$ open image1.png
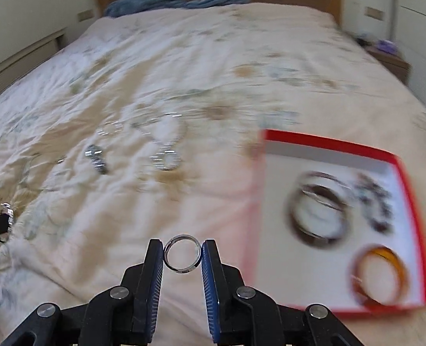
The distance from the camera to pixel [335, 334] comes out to 54 mm.
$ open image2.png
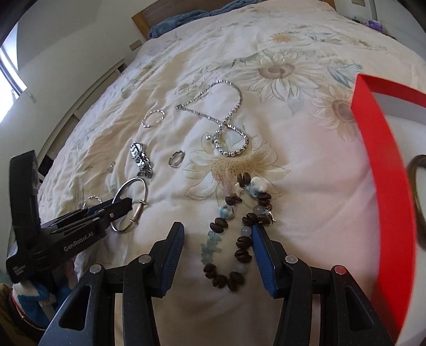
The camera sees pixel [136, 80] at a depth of 469 mm.
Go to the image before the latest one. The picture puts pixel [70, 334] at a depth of 53 mm.
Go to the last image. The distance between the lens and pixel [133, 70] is 722 mm.
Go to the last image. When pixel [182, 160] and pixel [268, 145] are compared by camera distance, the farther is pixel [182, 160].
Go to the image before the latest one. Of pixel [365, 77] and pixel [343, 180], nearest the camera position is pixel [343, 180].
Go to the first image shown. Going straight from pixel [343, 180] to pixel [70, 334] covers 316 mm.
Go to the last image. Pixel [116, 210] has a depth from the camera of 164 mm.
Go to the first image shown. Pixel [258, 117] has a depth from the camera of 375 mm.
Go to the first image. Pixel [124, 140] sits 368 mm from the camera.
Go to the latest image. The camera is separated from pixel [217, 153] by 151 mm.
